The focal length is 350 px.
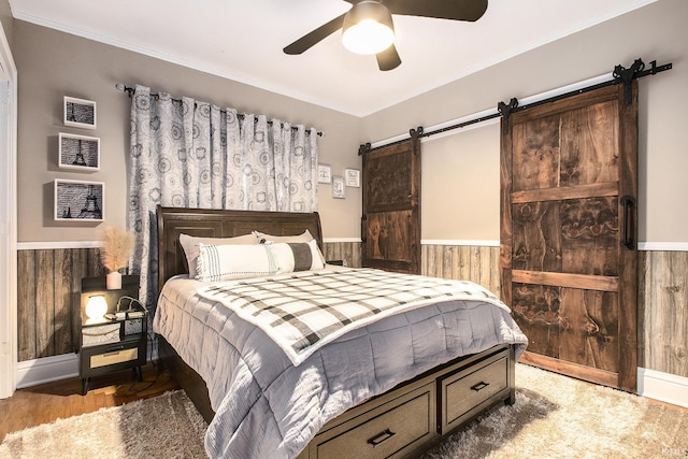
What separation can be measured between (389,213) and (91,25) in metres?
3.25

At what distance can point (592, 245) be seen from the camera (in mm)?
2604

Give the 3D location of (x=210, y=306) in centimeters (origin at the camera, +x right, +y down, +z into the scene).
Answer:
(-70, 41, 184)

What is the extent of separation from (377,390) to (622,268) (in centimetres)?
211

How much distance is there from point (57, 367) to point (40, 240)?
3.14 ft

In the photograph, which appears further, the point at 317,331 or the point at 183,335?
the point at 183,335

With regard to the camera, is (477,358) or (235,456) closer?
(235,456)

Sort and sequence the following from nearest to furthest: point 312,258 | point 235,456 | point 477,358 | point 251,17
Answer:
1. point 235,456
2. point 477,358
3. point 251,17
4. point 312,258

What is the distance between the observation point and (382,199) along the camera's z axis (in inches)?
171

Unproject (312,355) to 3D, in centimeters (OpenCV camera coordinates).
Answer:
(-11, 45, 126)

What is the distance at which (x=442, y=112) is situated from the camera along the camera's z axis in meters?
3.69

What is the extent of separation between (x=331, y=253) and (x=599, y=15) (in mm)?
3252

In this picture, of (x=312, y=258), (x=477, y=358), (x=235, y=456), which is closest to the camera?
(x=235, y=456)

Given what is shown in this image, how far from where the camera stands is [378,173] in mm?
4387

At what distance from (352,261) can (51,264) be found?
118 inches

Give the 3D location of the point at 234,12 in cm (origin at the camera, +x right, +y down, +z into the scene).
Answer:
(-79, -158, 255)

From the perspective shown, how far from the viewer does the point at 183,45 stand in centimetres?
300

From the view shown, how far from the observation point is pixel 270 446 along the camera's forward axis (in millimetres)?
1157

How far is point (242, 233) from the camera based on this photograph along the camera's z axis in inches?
132

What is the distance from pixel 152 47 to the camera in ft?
9.92

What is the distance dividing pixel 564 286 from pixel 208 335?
2618 millimetres

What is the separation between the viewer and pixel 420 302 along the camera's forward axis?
5.51 feet
